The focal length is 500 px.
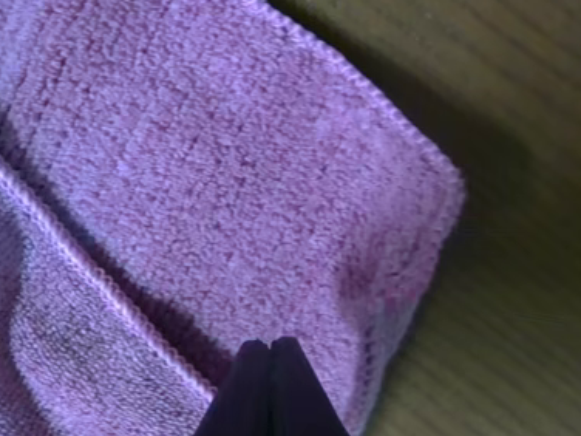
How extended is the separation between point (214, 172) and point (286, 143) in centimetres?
1.9

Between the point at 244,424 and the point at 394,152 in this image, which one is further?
the point at 394,152

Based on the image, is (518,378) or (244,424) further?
(518,378)

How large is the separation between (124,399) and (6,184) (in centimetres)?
6.1

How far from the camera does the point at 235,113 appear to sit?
0.382ft

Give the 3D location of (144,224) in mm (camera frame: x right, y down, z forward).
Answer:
(-37, 2, 125)

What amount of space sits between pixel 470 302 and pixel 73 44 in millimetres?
114

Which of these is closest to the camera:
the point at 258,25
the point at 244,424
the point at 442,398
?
the point at 244,424

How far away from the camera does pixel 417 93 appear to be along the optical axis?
0.11 m

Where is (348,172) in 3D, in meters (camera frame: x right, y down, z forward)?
(0.013, -0.011, 0.115)

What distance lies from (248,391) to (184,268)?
0.06 meters

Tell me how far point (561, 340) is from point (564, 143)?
47 mm

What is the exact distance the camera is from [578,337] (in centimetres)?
12.2

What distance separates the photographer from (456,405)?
130 mm

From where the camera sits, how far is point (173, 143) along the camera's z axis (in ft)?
0.39

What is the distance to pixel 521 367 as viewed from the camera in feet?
0.41

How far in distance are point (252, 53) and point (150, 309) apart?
6.9cm

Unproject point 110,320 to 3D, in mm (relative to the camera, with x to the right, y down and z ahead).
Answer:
(-45, 26, 125)

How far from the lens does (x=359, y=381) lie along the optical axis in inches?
4.90

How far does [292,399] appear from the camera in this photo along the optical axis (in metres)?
0.07

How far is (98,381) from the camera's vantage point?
0.411ft

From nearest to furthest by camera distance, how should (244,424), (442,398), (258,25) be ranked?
(244,424), (258,25), (442,398)

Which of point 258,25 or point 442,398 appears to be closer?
point 258,25
